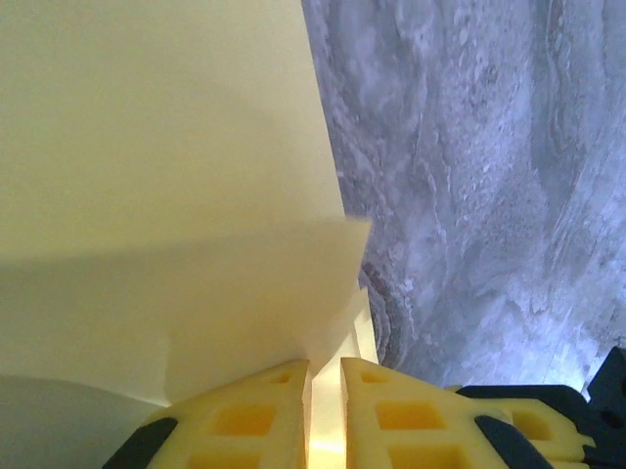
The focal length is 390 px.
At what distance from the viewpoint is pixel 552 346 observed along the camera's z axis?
297 millimetres

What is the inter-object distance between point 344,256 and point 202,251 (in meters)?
0.04

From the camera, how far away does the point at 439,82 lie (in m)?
0.10

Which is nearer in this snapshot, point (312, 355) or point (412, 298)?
point (312, 355)

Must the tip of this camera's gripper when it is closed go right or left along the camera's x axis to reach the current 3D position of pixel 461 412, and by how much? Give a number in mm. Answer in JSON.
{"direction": "right", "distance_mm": 23}

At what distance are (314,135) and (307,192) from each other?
0.037ft

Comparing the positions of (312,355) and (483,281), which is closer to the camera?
(312,355)

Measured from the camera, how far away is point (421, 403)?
0.226 feet

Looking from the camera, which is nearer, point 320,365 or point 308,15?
point 308,15

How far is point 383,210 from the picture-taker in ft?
0.32

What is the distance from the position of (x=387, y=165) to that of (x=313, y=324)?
0.04 meters

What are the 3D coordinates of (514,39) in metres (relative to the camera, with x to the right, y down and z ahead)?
(0.059, -0.059, 0.114)

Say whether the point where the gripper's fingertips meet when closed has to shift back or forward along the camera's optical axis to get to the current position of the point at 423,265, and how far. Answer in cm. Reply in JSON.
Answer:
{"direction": "forward", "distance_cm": 2.6}

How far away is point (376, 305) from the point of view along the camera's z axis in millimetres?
107

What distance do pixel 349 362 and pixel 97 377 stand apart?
0.05 metres

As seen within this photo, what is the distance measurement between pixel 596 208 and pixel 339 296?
0.25 metres

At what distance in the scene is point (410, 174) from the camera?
0.10 meters

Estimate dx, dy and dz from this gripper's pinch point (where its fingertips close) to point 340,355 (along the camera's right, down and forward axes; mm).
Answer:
(5, -4, 6)

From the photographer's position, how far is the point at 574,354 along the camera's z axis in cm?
39.1

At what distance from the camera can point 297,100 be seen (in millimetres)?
69

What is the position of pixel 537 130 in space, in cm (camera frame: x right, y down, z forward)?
(8.5, -4.1, 14.7)

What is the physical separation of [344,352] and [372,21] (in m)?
0.08

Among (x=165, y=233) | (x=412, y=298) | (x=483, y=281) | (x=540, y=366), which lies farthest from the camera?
(x=540, y=366)

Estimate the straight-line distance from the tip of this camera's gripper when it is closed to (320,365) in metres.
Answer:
0.003

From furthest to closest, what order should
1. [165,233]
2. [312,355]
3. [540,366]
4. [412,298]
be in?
1. [540,366]
2. [412,298]
3. [312,355]
4. [165,233]

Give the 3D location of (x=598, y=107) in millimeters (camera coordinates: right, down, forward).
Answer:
(141, -64, 191)

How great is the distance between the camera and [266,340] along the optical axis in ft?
0.26
